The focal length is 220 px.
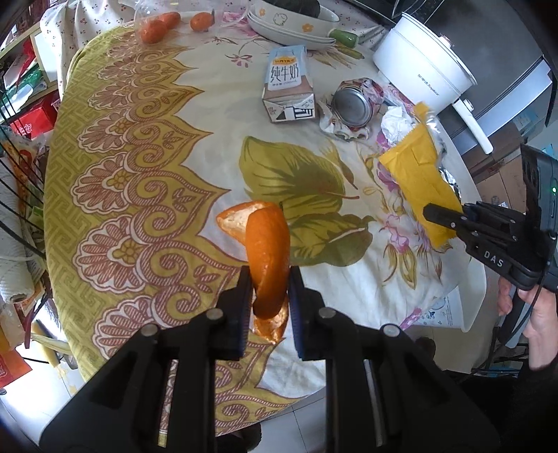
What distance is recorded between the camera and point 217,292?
0.454 ft

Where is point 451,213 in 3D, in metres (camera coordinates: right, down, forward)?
(0.174, -0.006, 0.150)

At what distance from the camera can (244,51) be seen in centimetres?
24.0

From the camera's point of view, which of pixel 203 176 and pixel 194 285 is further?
pixel 203 176

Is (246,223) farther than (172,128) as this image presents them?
No

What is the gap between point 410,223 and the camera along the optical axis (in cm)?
22.0

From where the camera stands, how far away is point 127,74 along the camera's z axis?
171 mm

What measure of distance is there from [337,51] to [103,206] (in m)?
0.478

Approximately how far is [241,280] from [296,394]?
0.379ft

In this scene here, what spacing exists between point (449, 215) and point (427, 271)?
0.090 m

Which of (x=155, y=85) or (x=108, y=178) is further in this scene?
(x=155, y=85)

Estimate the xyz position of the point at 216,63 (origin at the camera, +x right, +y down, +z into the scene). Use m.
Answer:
(-0.068, -0.197, 0.213)

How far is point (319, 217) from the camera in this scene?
0.594 ft

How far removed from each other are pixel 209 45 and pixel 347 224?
30.6 cm

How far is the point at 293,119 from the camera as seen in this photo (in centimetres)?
19.5

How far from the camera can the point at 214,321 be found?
0.070 meters

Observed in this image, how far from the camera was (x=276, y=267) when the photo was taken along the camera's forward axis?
0.100 meters
